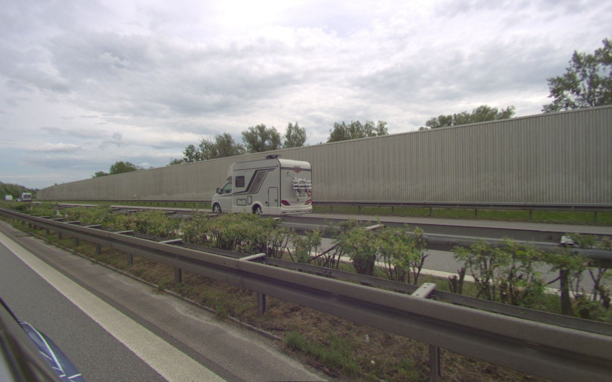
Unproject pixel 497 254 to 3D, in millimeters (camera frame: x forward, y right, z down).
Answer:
(3446, 2122, 683)

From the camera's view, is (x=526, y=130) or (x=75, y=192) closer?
(x=526, y=130)

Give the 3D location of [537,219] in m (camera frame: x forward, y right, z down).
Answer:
(12.85, 9.57, 1.17)

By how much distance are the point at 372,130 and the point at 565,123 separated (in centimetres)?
4225

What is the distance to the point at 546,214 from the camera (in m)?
13.5

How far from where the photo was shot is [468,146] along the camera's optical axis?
15.8 meters

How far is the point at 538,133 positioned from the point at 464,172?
3385 millimetres

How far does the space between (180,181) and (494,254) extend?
34919 mm

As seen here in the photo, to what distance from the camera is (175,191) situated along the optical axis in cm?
3579

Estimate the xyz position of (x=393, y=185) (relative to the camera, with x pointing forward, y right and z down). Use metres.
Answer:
(18.41, 5.34, -0.24)

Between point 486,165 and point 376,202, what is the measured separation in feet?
18.0

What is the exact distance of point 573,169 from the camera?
1329 centimetres

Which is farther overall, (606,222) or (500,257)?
(606,222)

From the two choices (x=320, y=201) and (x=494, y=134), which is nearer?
(x=320, y=201)

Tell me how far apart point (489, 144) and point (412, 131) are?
12.6 ft

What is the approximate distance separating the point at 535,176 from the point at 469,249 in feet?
45.0

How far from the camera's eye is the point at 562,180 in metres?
13.5

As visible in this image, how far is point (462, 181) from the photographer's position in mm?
16034

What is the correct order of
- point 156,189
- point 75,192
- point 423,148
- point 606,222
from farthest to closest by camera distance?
point 75,192
point 156,189
point 423,148
point 606,222

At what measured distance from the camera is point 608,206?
11289 millimetres

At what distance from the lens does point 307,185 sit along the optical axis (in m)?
12.3

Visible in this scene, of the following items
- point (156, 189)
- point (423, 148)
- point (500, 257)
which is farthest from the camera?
point (156, 189)

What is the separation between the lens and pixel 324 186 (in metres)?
11.8
